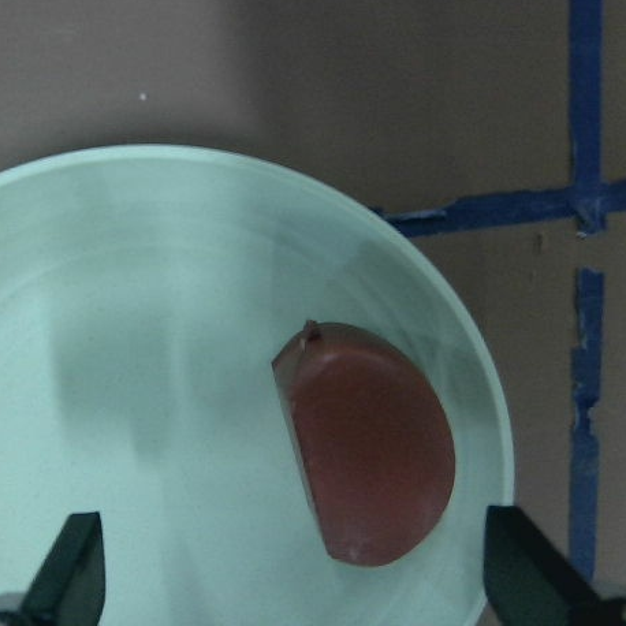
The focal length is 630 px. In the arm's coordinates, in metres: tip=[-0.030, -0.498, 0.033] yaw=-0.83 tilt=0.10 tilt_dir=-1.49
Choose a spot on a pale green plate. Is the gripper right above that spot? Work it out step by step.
Pale green plate: at (52, 349)
Where the gripper would land: (271, 466)
Gap right in the image ≈ -0.063 m
Gap up in the image ≈ 0.041 m
Image right, in the arm's axes = (cos(yaw), sin(yaw)) = (cos(-0.83), sin(-0.83)) = (0.675, -0.738)
Image up, in the arm's axes = (-sin(yaw), cos(yaw)) = (0.738, 0.675)
Move = gap right × image right + gap up × image up = -0.063 × (0.675, -0.738) + 0.041 × (0.738, 0.675) = (-0.012, 0.074) m
Goal = tip + move = (-0.030, -0.498) + (-0.012, 0.074) = (-0.042, -0.424) m
Distance to move = √((-0.012)² + 0.074²) = 0.075 m
Lined up (within 0.02 m)? 0.075 ≥ 0.02, so no
